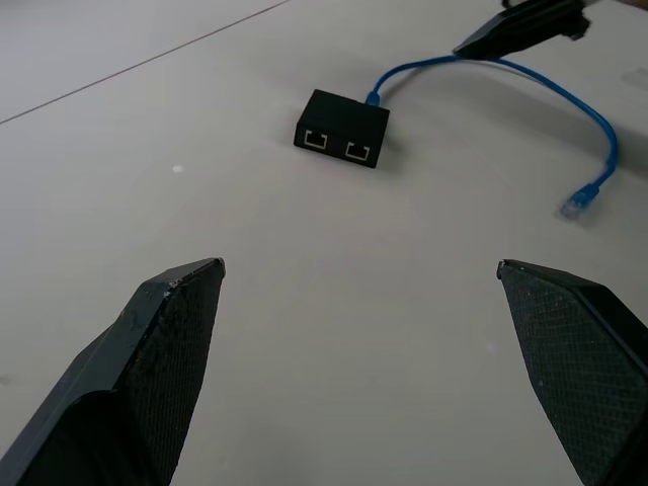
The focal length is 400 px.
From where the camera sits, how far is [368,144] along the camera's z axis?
24.9cm

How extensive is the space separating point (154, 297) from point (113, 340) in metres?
0.011

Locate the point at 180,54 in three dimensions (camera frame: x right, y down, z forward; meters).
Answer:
(-0.113, -0.148, 0.311)

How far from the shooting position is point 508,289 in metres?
0.099

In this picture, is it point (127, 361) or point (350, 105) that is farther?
point (350, 105)

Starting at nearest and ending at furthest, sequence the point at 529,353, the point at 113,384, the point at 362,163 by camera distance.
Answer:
1. the point at 113,384
2. the point at 529,353
3. the point at 362,163

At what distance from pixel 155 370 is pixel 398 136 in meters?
0.252

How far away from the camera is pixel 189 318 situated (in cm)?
7.7

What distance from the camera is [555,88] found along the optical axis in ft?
1.160

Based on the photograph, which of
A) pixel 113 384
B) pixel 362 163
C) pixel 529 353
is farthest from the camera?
pixel 362 163

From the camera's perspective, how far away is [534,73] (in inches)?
14.14

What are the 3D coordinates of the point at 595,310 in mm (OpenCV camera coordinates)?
(47, 12, 68)

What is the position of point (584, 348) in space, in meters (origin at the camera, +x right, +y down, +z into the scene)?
(0.045, 0.018, 0.069)

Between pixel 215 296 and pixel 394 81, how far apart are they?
28.5cm

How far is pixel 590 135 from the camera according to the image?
32.3 centimetres

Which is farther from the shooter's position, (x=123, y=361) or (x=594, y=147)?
(x=594, y=147)

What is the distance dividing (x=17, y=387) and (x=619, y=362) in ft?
0.580

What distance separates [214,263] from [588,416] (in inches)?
3.16

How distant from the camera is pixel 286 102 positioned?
289mm

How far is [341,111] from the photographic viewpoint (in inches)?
10.40

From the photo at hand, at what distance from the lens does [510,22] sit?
0.865ft

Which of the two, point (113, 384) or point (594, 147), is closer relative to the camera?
point (113, 384)

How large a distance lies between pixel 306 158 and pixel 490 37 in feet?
0.504
